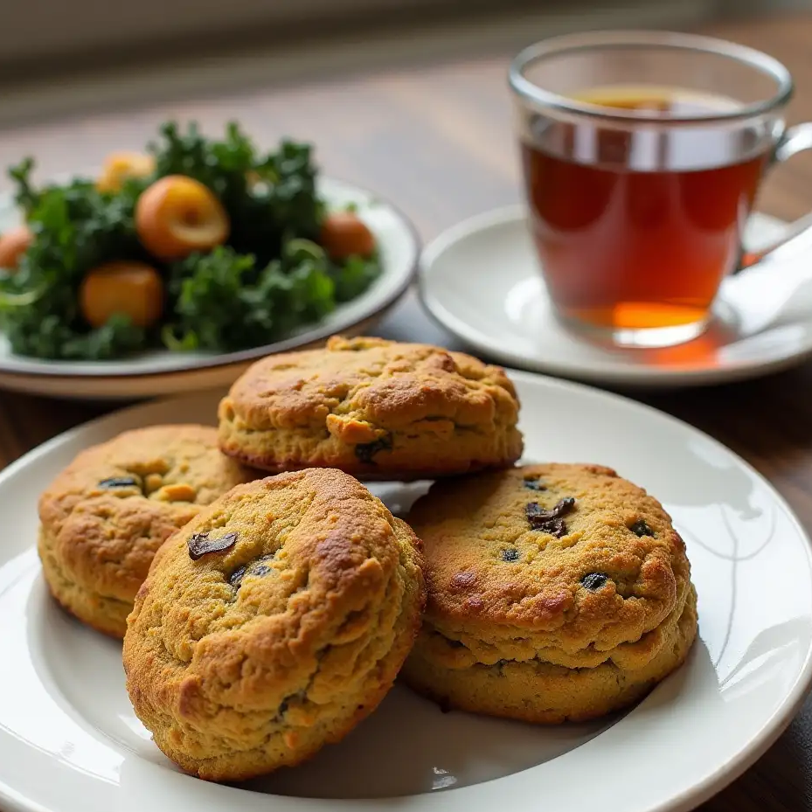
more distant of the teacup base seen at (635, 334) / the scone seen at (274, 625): The teacup base
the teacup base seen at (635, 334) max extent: 45 mm
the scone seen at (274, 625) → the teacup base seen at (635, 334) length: 210 mm
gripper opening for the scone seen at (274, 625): 73 mm
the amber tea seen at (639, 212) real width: 76 mm
